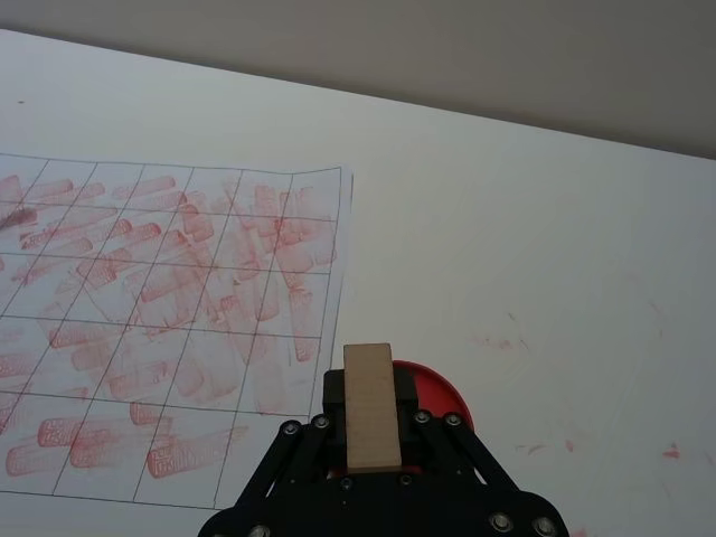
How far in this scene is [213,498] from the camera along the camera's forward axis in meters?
0.175

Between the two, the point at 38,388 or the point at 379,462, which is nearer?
the point at 379,462

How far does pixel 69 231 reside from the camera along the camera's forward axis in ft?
0.824

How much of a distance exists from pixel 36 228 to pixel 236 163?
121mm

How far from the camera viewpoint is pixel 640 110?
31.6cm

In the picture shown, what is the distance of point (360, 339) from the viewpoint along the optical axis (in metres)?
0.219

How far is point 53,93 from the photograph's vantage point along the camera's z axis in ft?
1.043

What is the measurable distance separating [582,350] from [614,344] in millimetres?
19

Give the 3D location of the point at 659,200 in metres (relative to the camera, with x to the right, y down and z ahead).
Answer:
(0.191, -0.044, 0.279)

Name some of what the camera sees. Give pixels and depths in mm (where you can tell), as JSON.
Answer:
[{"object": "red disc", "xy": [439, 401]}, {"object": "stamp", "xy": [370, 405], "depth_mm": 142}]

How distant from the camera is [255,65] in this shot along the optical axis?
35.5 cm

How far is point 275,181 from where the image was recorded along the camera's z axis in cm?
27.7

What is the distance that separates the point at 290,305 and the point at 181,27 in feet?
0.857

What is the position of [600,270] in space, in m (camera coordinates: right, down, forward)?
(0.136, 0.001, 0.247)

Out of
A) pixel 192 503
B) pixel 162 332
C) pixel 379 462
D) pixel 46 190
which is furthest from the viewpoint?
pixel 46 190

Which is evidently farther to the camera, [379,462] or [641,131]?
[641,131]

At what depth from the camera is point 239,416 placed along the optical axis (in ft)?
0.638
